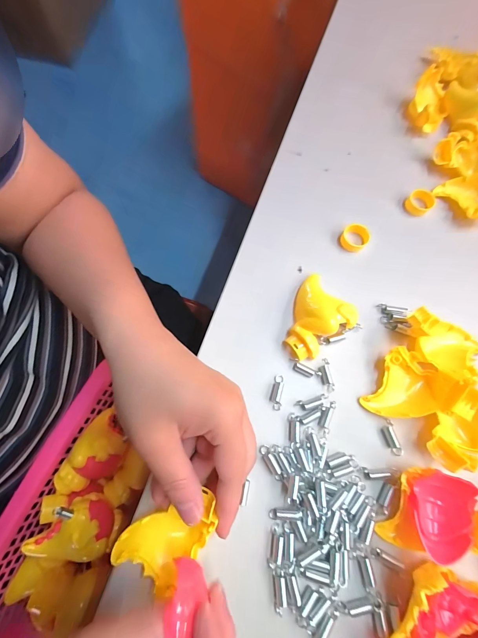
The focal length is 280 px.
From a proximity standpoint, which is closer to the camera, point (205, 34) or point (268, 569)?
point (268, 569)

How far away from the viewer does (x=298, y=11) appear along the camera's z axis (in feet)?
1.770

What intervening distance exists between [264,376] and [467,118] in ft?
1.154

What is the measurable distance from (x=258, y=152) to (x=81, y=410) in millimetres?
848

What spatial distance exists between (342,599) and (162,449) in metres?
0.165

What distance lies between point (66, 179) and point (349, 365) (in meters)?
0.317

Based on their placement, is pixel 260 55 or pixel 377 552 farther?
pixel 260 55

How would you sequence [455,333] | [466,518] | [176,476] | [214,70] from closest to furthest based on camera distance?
1. [176,476]
2. [466,518]
3. [455,333]
4. [214,70]

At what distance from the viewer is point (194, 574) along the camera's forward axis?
0.526 feet

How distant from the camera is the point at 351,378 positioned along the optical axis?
0.239 m

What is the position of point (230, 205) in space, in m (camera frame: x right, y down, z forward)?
(-0.035, -0.476, 1.179)

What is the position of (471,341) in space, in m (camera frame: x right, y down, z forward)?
(0.204, 0.020, 0.247)

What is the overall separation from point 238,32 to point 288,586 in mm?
1005

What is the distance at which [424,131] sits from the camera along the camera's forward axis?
30.6 centimetres

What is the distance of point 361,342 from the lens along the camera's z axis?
0.248 metres

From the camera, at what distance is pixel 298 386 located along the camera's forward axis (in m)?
0.237

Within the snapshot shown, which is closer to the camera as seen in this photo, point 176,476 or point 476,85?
point 176,476

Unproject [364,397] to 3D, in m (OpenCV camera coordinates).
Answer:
(0.104, 0.065, 0.232)

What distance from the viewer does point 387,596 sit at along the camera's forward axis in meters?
0.192

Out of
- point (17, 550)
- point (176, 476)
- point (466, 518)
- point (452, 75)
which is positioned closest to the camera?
point (176, 476)

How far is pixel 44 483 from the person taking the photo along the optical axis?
28.0 centimetres

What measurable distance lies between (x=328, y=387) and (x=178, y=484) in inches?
5.34

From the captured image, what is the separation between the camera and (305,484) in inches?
8.18
